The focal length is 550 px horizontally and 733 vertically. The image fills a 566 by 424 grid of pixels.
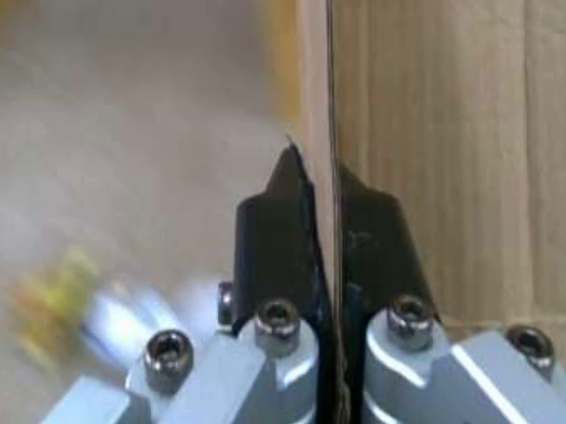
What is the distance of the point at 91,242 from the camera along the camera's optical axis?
2.131 feet

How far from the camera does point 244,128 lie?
740 millimetres

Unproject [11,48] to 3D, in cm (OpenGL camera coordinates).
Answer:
(-51.8, 23.4, -98.7)

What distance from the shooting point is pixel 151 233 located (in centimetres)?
64.6

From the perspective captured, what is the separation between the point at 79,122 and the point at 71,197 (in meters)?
0.137

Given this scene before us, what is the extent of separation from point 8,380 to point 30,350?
0.031 meters

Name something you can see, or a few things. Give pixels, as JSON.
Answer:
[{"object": "upright cardboard scrap", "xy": [494, 63]}]

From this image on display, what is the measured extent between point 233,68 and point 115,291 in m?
0.353

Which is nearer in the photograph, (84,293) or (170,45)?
(84,293)

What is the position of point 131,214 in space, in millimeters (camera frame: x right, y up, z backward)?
(-192, -2, -669)

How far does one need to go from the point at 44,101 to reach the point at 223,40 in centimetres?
30.5

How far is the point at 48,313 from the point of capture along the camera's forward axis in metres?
0.552

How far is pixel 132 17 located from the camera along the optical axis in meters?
0.988

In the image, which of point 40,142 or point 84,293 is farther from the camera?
point 40,142

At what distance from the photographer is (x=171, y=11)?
982 millimetres

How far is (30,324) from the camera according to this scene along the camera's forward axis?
58.7cm

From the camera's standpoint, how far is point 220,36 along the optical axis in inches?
35.39
